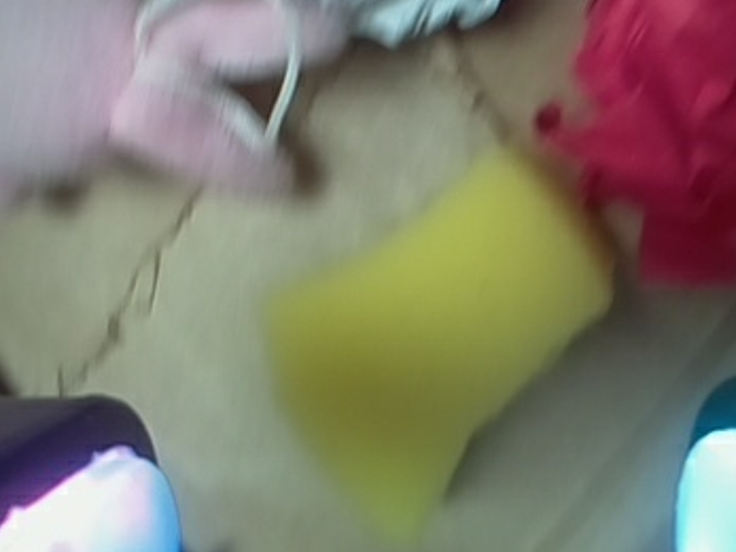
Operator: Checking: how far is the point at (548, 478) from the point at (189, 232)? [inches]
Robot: 3.3
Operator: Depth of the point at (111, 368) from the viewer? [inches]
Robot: 5.7
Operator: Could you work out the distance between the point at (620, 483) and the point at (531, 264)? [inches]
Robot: 2.3
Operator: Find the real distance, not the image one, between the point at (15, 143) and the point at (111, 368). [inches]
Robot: 2.1
